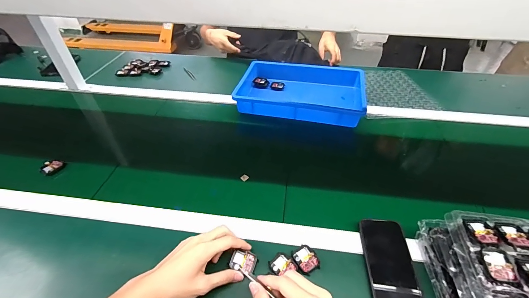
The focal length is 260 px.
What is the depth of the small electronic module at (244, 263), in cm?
43.9
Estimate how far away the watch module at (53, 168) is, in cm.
62.4
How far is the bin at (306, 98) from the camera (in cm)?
81.0
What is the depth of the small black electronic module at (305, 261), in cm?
44.6
